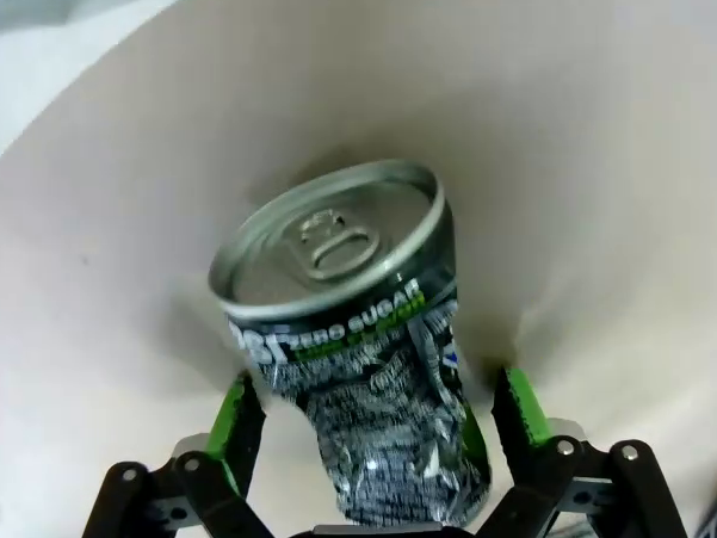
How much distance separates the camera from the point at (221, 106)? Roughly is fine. 4in
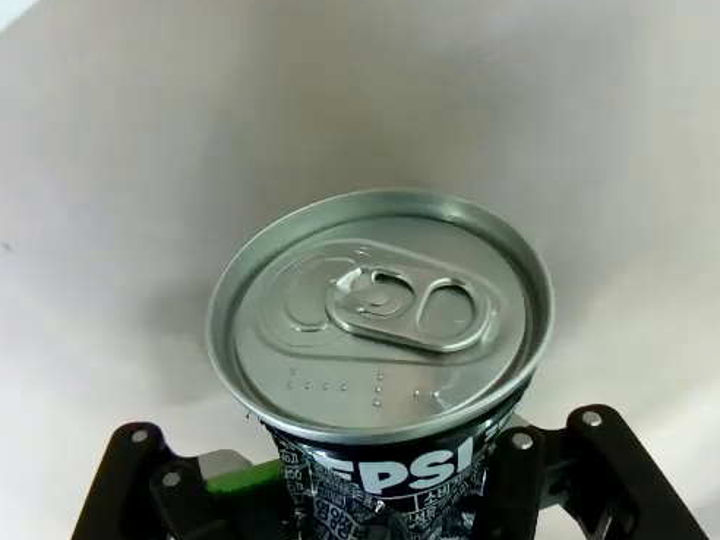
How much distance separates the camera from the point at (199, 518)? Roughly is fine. 4in
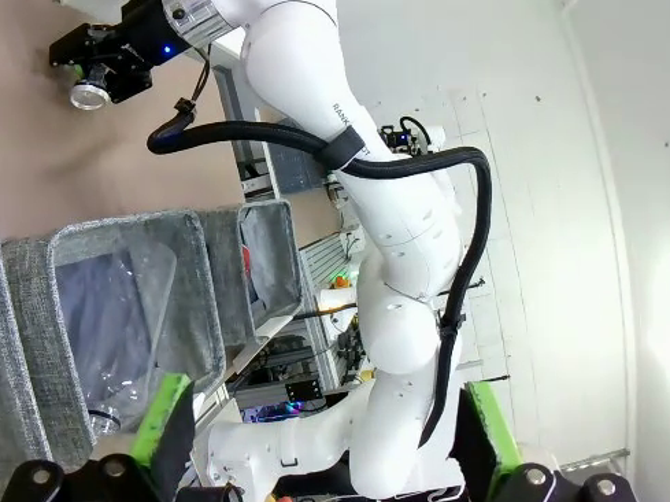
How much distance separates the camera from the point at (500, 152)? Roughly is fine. 136in
